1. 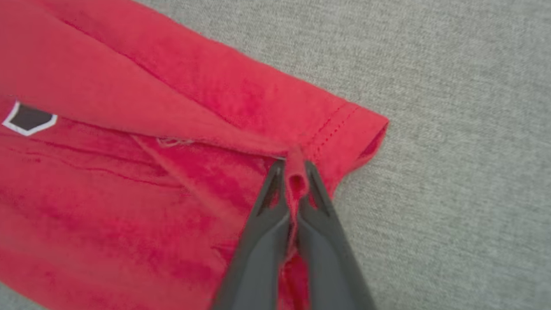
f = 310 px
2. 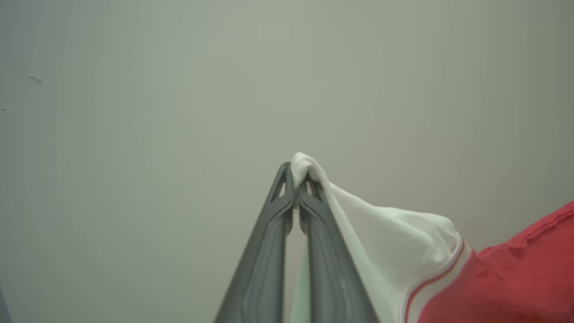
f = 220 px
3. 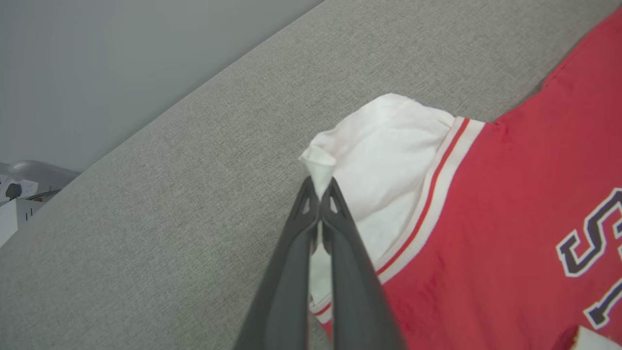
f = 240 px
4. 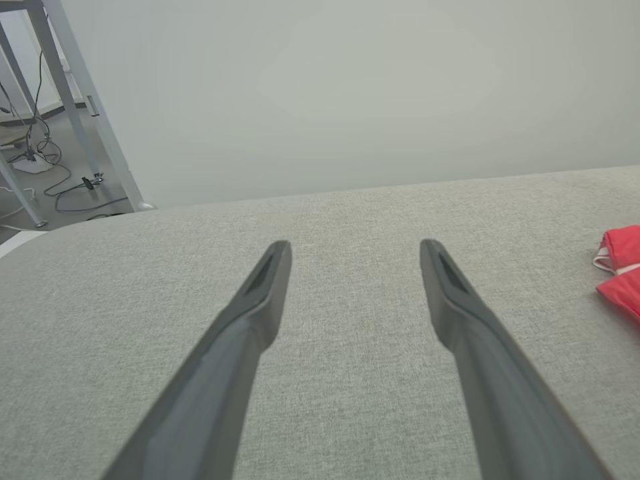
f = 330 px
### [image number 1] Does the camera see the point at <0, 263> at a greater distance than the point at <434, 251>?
Yes

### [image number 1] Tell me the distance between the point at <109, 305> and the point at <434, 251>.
5.3 in

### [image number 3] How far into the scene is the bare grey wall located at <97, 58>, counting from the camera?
12.6 in

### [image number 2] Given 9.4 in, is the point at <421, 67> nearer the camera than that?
No

